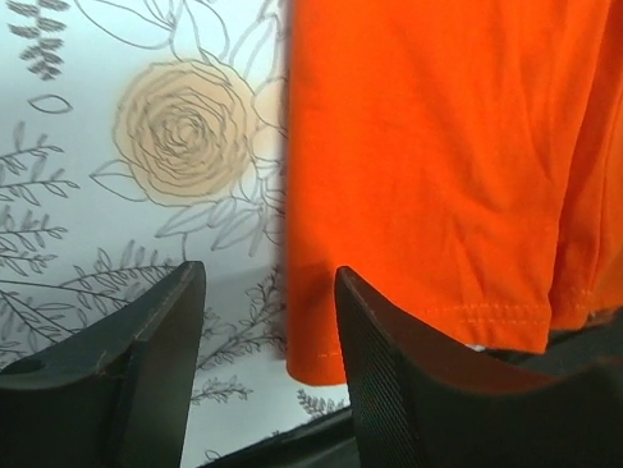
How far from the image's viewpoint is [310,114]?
0.15m

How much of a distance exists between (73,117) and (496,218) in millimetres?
148

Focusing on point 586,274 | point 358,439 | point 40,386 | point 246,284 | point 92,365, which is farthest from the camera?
point 586,274

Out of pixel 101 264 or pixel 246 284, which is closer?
pixel 101 264

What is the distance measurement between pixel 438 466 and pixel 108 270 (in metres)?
0.11

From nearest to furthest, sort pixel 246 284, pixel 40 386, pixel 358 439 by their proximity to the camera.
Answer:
pixel 40 386, pixel 358 439, pixel 246 284

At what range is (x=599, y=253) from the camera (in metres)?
0.21

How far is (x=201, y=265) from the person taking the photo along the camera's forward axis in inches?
5.67

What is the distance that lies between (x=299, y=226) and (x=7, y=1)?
0.10 m

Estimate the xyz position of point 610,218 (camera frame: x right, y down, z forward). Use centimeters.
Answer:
(12.0, -0.7, 20.9)

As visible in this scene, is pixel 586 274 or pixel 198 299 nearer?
pixel 198 299

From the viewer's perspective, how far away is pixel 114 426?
0.07 metres

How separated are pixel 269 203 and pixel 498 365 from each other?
8.9 cm

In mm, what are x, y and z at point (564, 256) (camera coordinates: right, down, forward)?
(102, 9, 212)

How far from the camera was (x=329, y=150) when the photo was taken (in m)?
0.15

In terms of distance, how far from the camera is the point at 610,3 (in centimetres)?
18.3

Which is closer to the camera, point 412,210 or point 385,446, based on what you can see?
point 385,446

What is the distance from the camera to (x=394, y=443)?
0.263 ft

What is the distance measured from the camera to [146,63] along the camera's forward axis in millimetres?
126

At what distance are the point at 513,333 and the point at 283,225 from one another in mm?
108

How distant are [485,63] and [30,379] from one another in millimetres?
161

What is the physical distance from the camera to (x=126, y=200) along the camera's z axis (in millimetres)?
135

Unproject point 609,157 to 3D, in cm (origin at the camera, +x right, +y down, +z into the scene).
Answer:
(11.5, -3.0, 20.2)
